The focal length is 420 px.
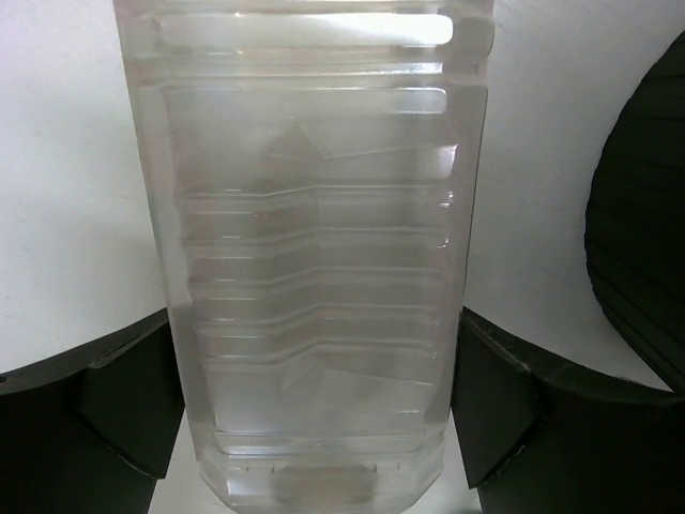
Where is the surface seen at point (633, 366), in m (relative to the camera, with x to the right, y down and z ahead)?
(0.144, 0.051, 0.200)

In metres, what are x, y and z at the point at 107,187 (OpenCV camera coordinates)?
(-0.091, -0.029, 0.168)

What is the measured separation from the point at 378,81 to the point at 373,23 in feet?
0.038

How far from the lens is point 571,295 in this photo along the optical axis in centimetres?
18.6

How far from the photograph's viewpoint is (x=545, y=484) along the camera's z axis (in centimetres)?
7.4

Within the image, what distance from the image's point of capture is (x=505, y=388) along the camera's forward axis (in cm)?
8.9

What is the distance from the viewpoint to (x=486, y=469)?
10.1cm

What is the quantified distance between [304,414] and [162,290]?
0.335 feet

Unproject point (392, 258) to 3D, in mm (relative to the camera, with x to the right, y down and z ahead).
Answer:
(14, -1, 103)

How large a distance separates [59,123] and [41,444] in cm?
13.4

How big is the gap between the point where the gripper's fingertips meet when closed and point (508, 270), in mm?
88

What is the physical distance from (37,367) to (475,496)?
0.761 feet

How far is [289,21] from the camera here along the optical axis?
8.6 centimetres

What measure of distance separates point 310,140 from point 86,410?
0.072 meters

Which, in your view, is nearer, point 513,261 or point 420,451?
point 420,451

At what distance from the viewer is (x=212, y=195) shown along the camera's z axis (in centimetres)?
9.7

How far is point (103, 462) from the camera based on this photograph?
0.286 feet

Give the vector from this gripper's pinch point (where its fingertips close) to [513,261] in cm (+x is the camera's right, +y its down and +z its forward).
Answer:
(8.2, -1.6, 3.0)

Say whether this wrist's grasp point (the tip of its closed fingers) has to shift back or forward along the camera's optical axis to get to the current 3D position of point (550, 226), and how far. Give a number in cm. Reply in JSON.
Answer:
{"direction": "forward", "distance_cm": 2.4}

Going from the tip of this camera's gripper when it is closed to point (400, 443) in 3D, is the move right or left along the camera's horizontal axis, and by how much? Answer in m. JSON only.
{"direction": "right", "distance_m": 0.024}

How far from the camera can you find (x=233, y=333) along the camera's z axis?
107 millimetres

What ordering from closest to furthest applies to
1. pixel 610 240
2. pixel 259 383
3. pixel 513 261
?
pixel 259 383
pixel 610 240
pixel 513 261

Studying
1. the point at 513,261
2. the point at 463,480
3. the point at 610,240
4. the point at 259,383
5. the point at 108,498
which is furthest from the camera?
the point at 463,480

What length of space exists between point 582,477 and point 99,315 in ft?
0.632

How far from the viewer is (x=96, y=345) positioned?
98 mm

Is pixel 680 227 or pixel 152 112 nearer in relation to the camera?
pixel 152 112

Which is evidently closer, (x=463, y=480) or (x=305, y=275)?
(x=305, y=275)
